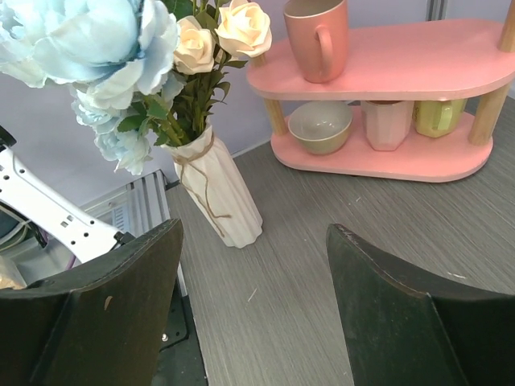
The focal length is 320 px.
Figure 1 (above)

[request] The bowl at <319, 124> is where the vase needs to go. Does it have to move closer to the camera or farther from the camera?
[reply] farther
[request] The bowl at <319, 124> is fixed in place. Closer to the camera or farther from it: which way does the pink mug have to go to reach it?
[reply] farther
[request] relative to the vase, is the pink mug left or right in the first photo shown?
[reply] right
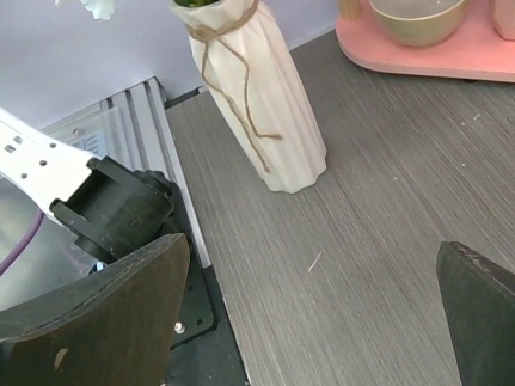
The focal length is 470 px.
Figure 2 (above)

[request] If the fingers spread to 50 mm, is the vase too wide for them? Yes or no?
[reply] yes
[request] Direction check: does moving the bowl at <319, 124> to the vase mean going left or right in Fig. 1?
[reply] left
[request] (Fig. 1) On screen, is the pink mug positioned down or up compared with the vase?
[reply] up
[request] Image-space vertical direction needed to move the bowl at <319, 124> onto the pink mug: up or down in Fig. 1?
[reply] up
